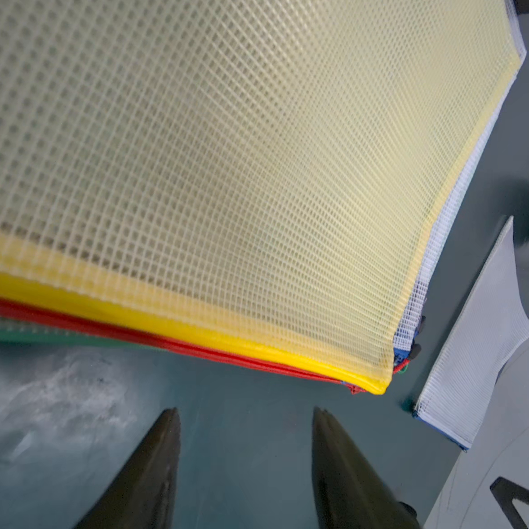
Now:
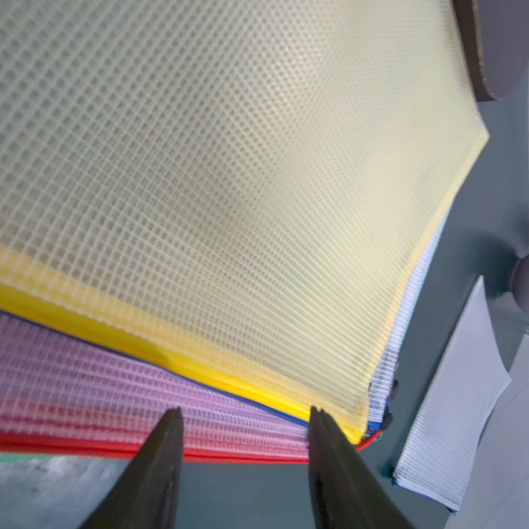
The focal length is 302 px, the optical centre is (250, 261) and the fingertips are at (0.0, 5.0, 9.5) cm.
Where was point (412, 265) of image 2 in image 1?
[436, 213]
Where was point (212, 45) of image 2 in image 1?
out of view
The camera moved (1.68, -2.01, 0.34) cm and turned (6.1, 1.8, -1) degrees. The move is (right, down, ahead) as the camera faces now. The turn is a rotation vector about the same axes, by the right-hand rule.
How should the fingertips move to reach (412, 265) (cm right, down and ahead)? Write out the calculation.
In image 1: (436, 213)
Lens distortion: small, but non-square pixels can throw off triangulation
Depth by eye ≈ 21.0 cm
Right of the camera = (x - centre x) · depth / focal length = (412 - 250) · 21.0 / 302 = 11.3 cm
Down from the camera = (y - centre y) · depth / focal length = (265 - 261) · 21.0 / 302 = 0.3 cm
From the fingertips = (right, down, depth) - fingertips = (11.3, 0.3, 21.0) - (0.0, 5.0, 9.5) = (11.3, -4.7, 11.5) cm
Between the fingers? no
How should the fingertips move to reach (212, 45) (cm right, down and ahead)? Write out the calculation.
In image 1: out of view, so can't triangulate
Depth by eye ≈ 9.7 cm
Right of the camera ≈ -1.2 cm
Down from the camera ≈ -6.5 cm
From the fingertips = (right, down, depth) - fingertips = (-1.2, -6.5, 9.7) - (0.0, 5.0, 9.5) = (-1.2, -11.5, 0.2) cm
Between the fingers? no
